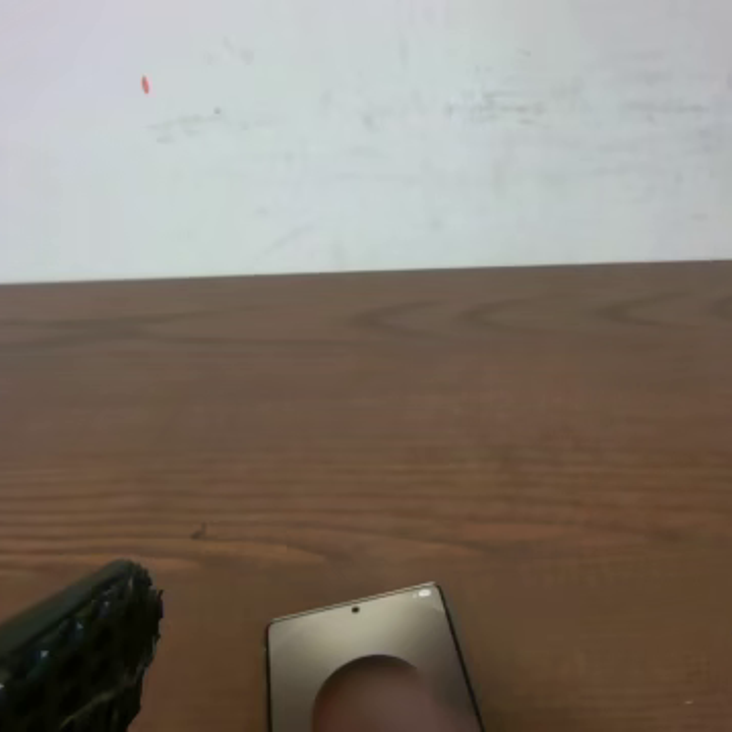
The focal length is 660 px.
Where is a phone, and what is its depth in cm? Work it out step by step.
Pixel: (360, 653)
Edge pixels: (267, 657), (462, 657)
Apparent size = 462 − 267 = 195 px
True size ≈ 7.9 cm
Depth = focal length × true size ÷ apparent size = 660 × 7.9 ÷ 195 = 26.7 cm
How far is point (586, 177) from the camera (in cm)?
57.6
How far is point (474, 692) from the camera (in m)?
0.254
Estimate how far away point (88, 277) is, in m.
0.585
